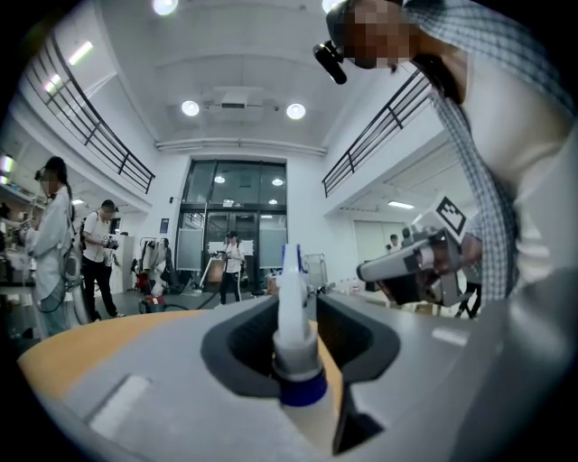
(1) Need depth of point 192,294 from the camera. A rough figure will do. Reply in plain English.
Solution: The image puts point 192,294 at a depth of 9 ft.
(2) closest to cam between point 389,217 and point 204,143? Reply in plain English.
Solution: Of the two, point 389,217 and point 204,143, the one nearest the camera is point 204,143.
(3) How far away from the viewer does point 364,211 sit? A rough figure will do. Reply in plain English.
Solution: The distance from the camera to point 364,211 is 15 ft.
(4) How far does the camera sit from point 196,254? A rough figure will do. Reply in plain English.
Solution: The z-distance from the camera to point 196,254 is 11 ft.
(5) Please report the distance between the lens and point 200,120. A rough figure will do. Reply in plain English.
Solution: Looking through the camera, point 200,120 is about 9 ft away.
